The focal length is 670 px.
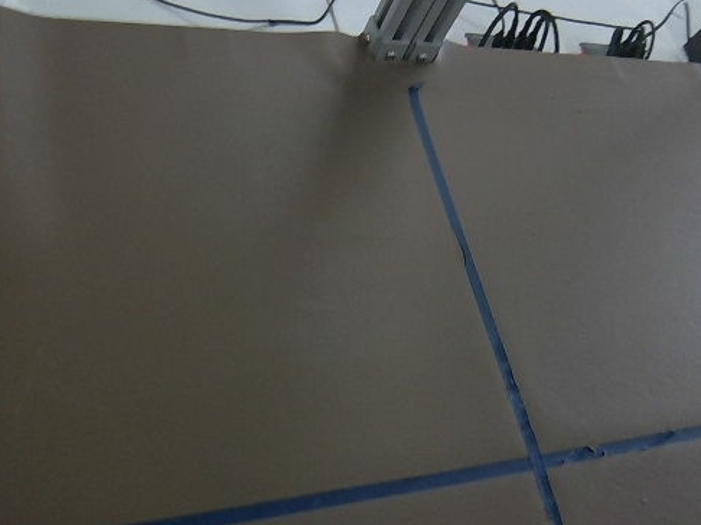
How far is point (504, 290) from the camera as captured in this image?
21.19 inches

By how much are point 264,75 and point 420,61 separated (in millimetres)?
157

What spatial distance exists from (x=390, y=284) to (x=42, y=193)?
25.1cm

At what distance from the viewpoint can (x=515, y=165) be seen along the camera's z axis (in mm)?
610

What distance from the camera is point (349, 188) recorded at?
534mm

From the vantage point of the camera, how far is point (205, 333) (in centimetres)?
43.5

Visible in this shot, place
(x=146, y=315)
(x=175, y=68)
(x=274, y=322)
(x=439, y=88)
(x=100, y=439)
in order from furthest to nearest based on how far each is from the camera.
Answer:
(x=439, y=88) > (x=175, y=68) > (x=274, y=322) > (x=146, y=315) > (x=100, y=439)

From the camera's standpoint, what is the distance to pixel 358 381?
457 mm

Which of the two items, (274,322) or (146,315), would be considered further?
(274,322)

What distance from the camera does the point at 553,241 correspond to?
1.908ft

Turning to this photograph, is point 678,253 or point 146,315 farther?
point 678,253

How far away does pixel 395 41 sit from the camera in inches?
23.91

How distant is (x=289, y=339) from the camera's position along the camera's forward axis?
454 millimetres

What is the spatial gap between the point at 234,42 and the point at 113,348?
28.7 centimetres

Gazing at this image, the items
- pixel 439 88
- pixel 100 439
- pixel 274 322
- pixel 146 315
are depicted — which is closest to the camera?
pixel 100 439

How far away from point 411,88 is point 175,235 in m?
0.268

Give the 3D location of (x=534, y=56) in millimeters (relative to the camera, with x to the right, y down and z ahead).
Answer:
(183, -205, 694)

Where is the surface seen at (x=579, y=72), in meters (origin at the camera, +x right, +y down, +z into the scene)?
(0.232, -0.192, 0.706)

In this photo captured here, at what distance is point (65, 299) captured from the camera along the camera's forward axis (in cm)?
41.4

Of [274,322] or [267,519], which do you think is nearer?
[267,519]

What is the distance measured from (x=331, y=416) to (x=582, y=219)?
30.7 centimetres

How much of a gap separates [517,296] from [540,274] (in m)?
0.035

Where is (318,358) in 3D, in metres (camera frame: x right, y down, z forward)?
(-0.022, 0.066, 0.455)
